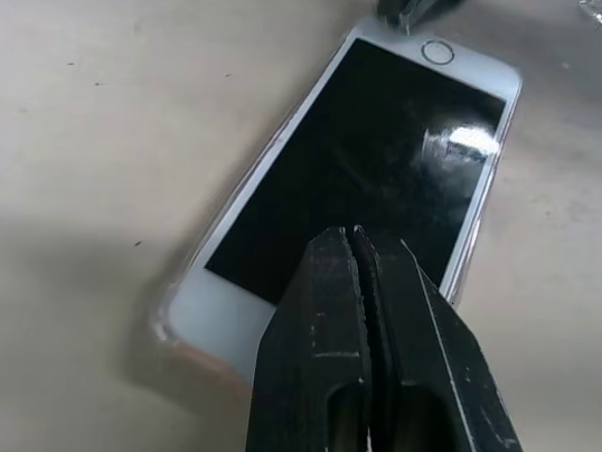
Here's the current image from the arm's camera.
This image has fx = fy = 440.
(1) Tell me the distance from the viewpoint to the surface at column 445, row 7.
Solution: Close to 5.1 in.
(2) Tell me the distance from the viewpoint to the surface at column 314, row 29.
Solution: Close to 6.1 in.
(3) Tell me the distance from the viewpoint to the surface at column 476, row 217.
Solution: Close to 4.7 in.
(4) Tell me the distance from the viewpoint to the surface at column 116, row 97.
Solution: Close to 5.1 in.
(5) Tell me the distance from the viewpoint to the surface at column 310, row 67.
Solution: Close to 5.7 in.
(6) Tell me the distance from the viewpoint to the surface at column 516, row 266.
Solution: Close to 4.6 in.
